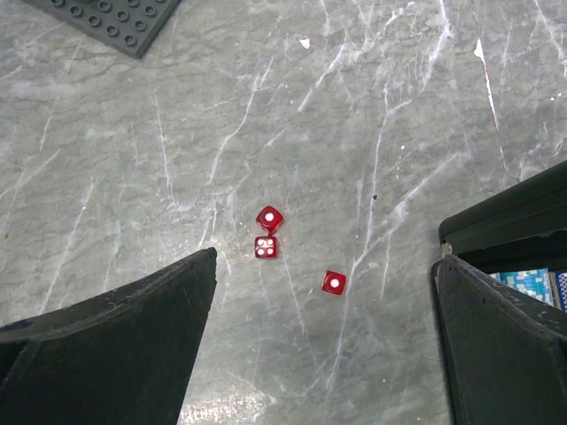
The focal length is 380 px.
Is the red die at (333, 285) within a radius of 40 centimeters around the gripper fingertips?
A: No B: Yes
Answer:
B
